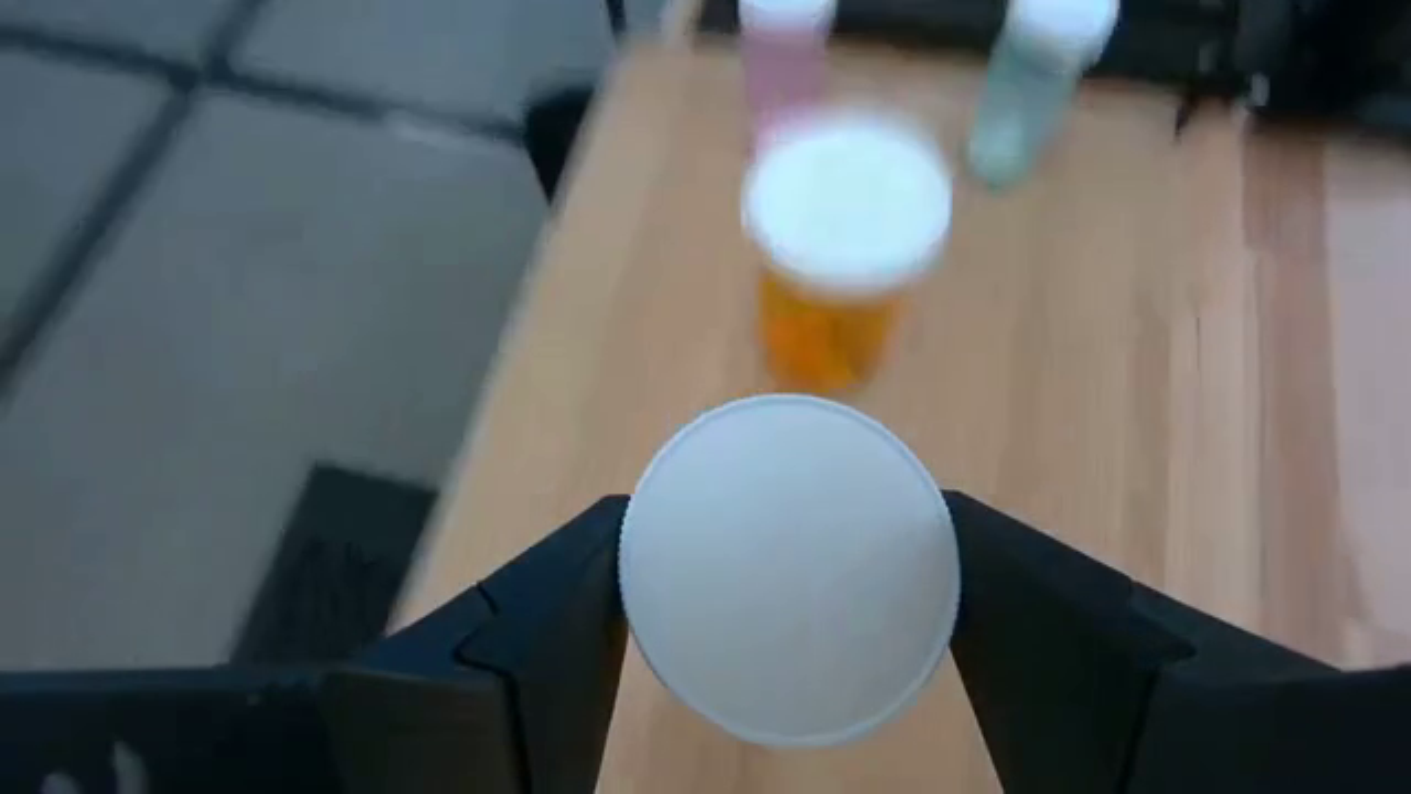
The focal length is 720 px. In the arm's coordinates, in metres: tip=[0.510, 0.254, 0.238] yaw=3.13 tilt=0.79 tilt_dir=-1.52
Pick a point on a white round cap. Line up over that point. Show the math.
White round cap: at (790, 565)
Going straight down, the gripper lands at: (778, 529)
Gap right in the picture: about 0.001 m
Gap up in the picture: about -0.009 m
Picture right, in the arm's axes = (cos(yaw), sin(yaw)) = (cos(3.13), sin(3.13)) = (-1.000, 0.012)
Picture up, in the arm's axes = (-sin(yaw), cos(yaw)) = (-0.012, -1.000)
Move = gap right * picture right + gap up * picture up = 0.001 * (-1.000, 0.012) + (-0.009) * (-0.012, -1.000) = (-0.001, 0.009) m
Target = tip + move = (0.510, 0.254) + (-0.001, 0.009) = (0.509, 0.263) m
Length of the move = sqrt((-0.001)^2 + 0.009^2) = 0.009 m
Lined up before the move (within 0.02 m)? 0.009 < 0.02, so yes
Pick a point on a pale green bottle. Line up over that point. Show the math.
Pale green bottle: at (1028, 80)
Going straight down, the gripper lands at: (778, 529)
Gap right in the picture: about 0.076 m
Gap up in the picture: about 0.137 m
Picture right, in the arm's axes = (cos(yaw), sin(yaw)) = (cos(3.13), sin(3.13)) = (-1.000, 0.012)
Picture up, in the arm's axes = (-sin(yaw), cos(yaw)) = (-0.012, -1.000)
Move = gap right * picture right + gap up * picture up = 0.076 * (-1.000, 0.012) + 0.137 * (-0.012, -1.000) = (-0.078, -0.136) m
Target = tip + move = (0.510, 0.254) + (-0.078, -0.136) = (0.432, 0.118) m
Length of the move = sqrt((-0.078)^2 + (-0.136)^2) = 0.157 m
Lined up before the move (within 0.02 m)? 0.157 >= 0.02, so no
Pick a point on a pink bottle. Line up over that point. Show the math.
Pink bottle: at (783, 54)
Going straight down, the gripper lands at: (778, 529)
Gap right in the picture: about 0.007 m
Gap up in the picture: about 0.141 m
Picture right, in the arm's axes = (cos(yaw), sin(yaw)) = (cos(3.13), sin(3.13)) = (-1.000, 0.012)
Picture up, in the arm's axes = (-sin(yaw), cos(yaw)) = (-0.012, -1.000)
Move = gap right * picture right + gap up * picture up = 0.007 * (-1.000, 0.012) + 0.141 * (-0.012, -1.000) = (-0.009, -0.141) m
Target = tip + move = (0.510, 0.254) + (-0.009, -0.141) = (0.501, 0.113) m
Length of the move = sqrt((-0.009)^2 + (-0.141)^2) = 0.141 m
Lined up before the move (within 0.02 m)? 0.141 >= 0.02, so no
